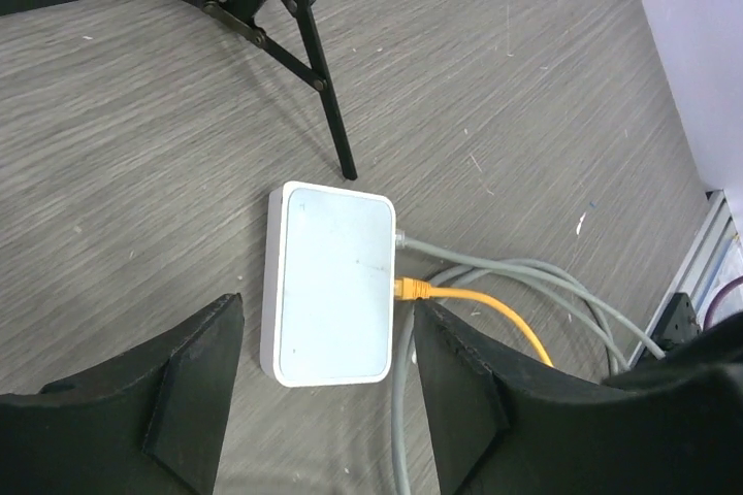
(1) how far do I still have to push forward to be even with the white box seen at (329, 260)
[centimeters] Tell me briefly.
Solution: Roughly 6.3 centimeters ahead of the tips.
